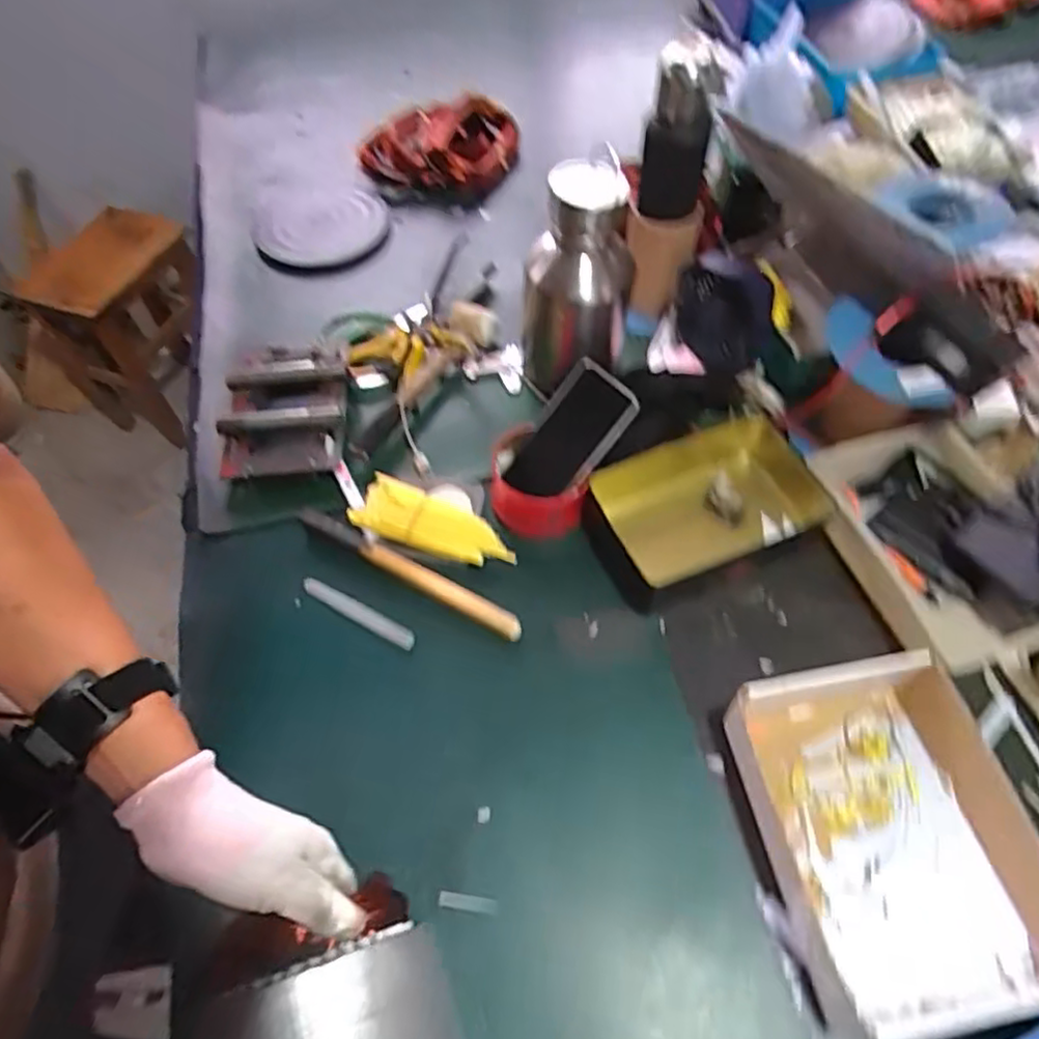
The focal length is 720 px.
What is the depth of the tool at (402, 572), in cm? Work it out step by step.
Edge pixels: (302, 512), (521, 633)
Real size parallel to the image plane ≈ 25.5 cm
Apparent size = √((521 - 302)² + (633 - 512)²) = 250 px
Depth = focal length · real size / apparent size = 720 · 25.5 / 250 = 73.4 cm
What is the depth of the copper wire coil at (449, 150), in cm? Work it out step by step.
Edge pixels: (358, 150), (519, 150)
Real size parallel to the image plane ≈ 24.8 cm
Apparent size = 519 - 358 = 161 px
Depth = focal length · real size / apparent size = 720 · 24.8 / 161 = 110.9 cm
